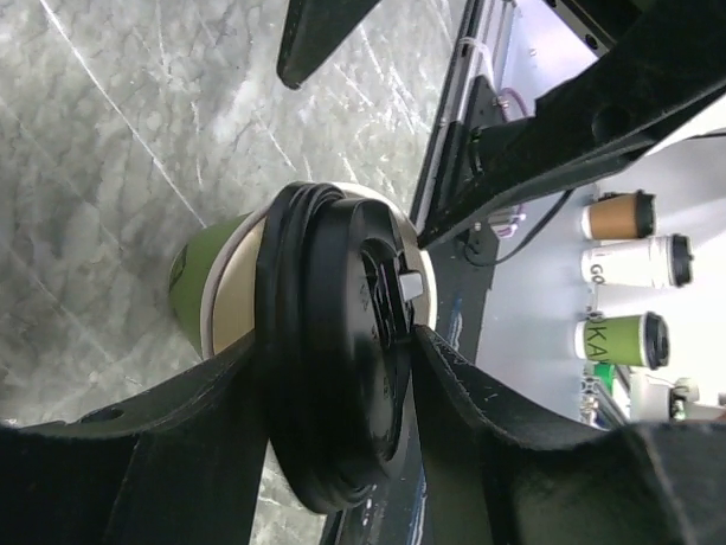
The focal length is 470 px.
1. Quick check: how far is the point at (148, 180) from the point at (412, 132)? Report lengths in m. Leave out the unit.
0.253
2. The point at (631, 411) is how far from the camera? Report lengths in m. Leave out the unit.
0.939
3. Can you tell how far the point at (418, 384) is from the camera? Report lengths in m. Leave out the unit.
0.129
